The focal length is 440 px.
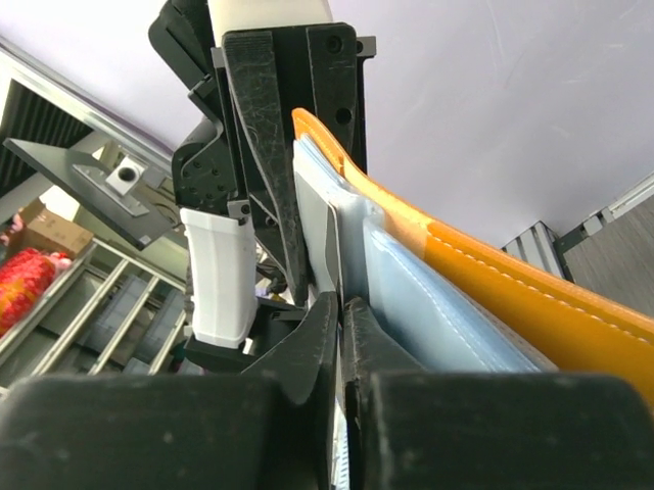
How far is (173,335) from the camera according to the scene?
4.02 metres

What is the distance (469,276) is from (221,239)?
0.30 m

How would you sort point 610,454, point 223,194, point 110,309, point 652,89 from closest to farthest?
1. point 610,454
2. point 223,194
3. point 652,89
4. point 110,309

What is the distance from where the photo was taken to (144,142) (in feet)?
2.30

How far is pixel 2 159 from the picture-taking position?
3715mm

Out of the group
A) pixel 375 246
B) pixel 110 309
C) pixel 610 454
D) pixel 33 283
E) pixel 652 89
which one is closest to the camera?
pixel 610 454

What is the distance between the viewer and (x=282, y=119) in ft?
0.65

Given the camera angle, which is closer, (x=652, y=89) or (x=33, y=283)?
(x=652, y=89)

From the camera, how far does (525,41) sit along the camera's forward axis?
1.783 feet

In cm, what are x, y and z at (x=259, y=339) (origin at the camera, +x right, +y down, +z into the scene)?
(-7.2, 10.0, 47.1)

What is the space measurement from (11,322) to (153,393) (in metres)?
4.02

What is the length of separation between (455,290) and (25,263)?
4.17 meters

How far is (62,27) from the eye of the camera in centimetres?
62.4

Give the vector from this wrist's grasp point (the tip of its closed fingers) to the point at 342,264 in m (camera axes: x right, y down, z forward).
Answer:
(0.001, -0.014, -0.018)

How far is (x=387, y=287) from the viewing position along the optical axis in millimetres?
111

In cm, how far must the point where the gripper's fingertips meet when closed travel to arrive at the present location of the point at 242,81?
11.1

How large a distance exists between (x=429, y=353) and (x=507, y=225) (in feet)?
2.25

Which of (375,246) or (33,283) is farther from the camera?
(33,283)

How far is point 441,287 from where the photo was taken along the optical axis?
91 millimetres

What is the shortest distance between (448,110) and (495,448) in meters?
0.64

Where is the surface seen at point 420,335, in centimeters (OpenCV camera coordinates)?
(2.1, 2.0, 9.6)

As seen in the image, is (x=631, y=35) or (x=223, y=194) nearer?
(x=223, y=194)

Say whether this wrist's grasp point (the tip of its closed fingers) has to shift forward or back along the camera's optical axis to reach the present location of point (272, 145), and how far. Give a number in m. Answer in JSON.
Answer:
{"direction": "forward", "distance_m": 0.045}

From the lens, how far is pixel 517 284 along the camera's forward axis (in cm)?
9.1

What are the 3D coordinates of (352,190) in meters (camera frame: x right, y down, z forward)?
(0.007, -0.016, 0.130)

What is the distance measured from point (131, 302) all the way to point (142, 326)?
24.0 centimetres

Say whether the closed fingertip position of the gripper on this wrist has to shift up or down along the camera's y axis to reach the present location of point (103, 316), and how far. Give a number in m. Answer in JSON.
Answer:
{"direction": "down", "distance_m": 0.603}
